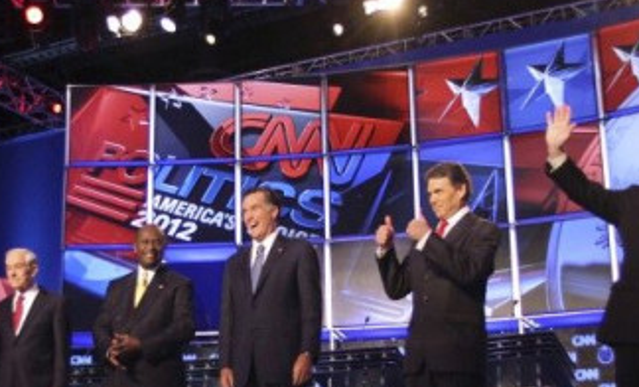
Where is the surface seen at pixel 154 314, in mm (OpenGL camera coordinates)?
(-794, -587, -4659)

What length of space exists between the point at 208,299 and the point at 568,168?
846 centimetres

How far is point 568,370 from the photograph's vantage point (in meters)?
4.63

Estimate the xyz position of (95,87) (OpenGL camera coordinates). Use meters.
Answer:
(-2.82, 1.32, -12.31)

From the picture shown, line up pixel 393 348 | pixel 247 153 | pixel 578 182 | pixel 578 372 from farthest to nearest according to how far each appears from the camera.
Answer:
1. pixel 247 153
2. pixel 578 372
3. pixel 393 348
4. pixel 578 182

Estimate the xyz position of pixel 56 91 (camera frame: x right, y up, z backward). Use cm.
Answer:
(-389, 149, -1442)

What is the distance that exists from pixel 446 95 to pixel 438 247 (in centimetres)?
809

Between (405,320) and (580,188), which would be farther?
(405,320)

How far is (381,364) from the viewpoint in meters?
4.80

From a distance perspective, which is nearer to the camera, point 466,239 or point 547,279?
point 466,239

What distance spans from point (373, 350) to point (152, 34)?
9.79 meters

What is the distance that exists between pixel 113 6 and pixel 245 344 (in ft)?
27.7

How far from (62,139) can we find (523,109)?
725 cm

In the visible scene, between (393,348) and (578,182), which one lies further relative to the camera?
(393,348)

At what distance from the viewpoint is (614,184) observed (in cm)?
1063

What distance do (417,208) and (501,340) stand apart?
271 inches

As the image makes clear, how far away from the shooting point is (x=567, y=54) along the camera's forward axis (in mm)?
11244

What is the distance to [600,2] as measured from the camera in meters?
11.6

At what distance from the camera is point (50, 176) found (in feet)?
49.2

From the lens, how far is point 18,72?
1401cm

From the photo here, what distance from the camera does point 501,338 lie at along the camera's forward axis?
451cm

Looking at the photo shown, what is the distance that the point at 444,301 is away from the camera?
3.75m

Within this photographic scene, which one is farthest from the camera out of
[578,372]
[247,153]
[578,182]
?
[247,153]
